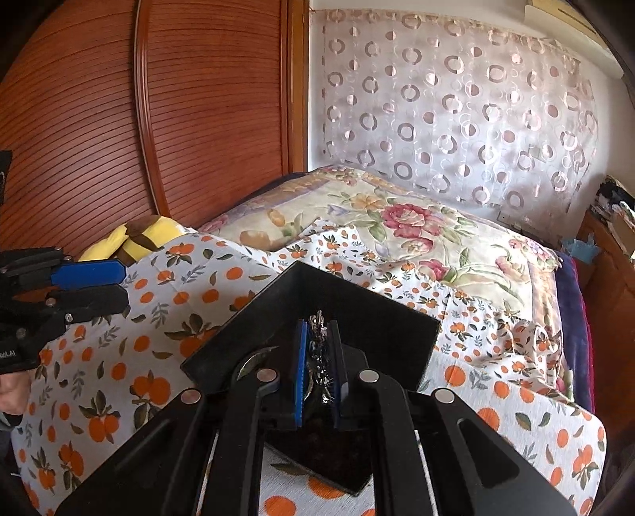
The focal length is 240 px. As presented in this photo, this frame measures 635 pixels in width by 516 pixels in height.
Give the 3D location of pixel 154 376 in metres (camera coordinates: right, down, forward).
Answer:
(-0.147, 0.099, 0.171)

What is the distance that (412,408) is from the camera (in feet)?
0.225

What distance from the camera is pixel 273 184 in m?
1.116

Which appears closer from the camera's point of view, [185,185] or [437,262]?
[437,262]

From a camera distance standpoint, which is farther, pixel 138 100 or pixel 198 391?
pixel 138 100

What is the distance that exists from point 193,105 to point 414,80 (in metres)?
1.531

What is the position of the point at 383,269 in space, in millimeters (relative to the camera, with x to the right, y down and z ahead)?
(186, 4, 662)

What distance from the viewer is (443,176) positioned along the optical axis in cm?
159.5

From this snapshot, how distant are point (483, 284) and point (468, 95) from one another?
1.440 m

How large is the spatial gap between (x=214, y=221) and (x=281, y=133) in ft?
1.981

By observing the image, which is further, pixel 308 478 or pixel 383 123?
pixel 383 123

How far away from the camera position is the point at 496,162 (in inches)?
50.35

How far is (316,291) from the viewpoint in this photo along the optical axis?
202 mm

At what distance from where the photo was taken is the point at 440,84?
1192mm

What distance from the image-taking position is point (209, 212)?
0.926 m

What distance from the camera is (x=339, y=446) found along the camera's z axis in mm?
135

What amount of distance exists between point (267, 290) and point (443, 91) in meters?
1.881
